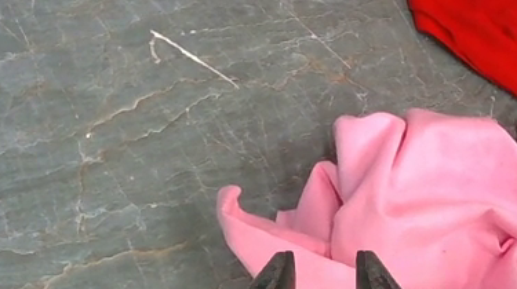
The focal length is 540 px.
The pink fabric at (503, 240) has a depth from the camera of 33.3 cm.
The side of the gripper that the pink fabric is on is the right.
